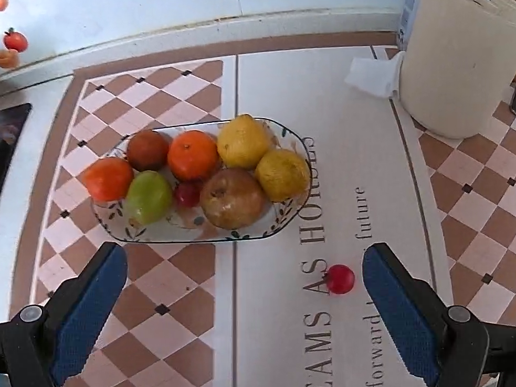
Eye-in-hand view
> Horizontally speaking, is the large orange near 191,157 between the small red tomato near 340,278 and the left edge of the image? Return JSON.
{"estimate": "yes"}
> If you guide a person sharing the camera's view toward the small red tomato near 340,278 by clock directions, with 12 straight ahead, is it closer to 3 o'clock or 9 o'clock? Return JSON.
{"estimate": "3 o'clock"}
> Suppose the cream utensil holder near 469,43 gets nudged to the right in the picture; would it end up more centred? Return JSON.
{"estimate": "no"}
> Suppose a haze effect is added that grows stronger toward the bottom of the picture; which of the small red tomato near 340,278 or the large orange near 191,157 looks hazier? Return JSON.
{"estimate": "the small red tomato"}
